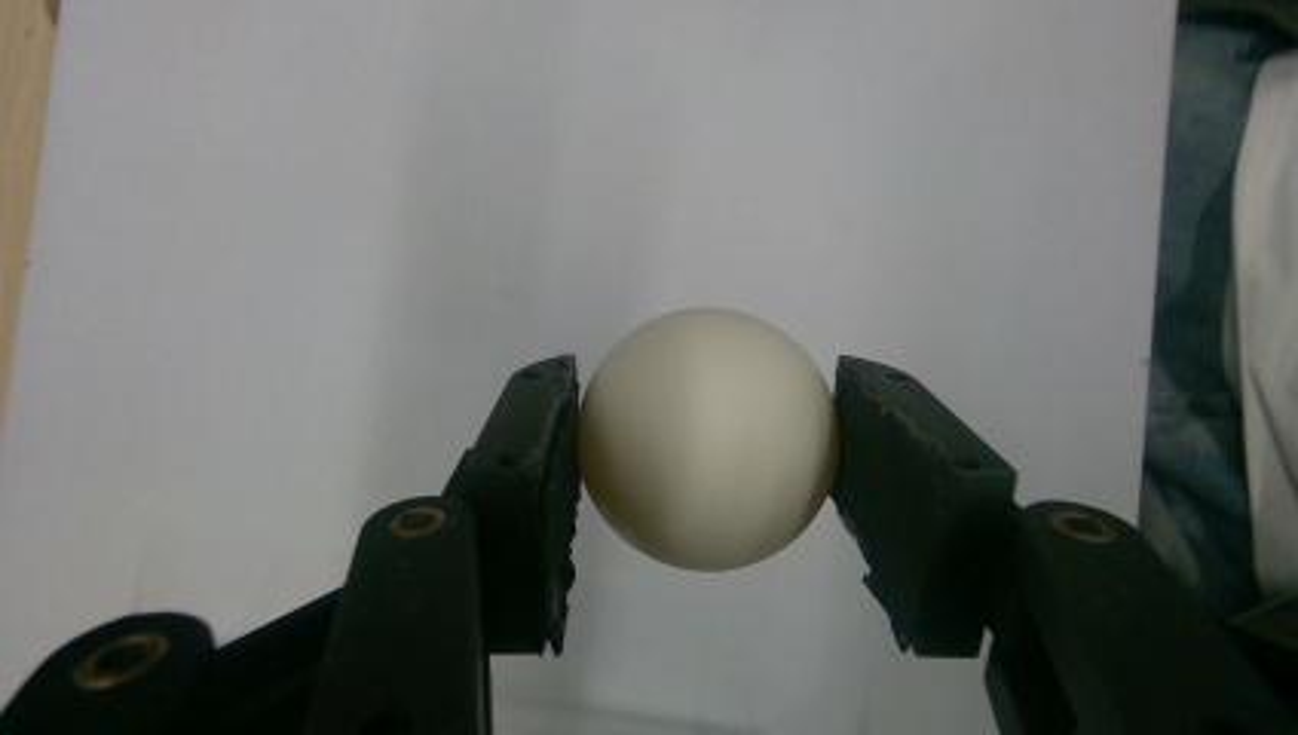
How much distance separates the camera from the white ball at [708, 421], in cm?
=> ~8.0 cm
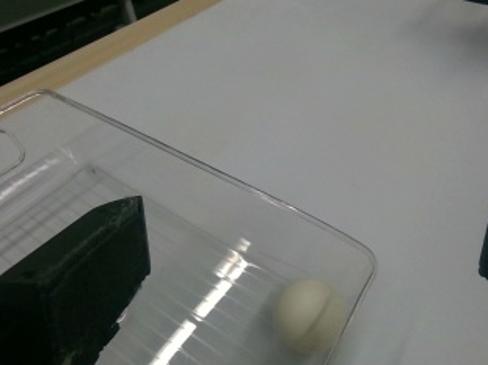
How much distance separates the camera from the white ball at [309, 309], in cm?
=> ~17.7 cm
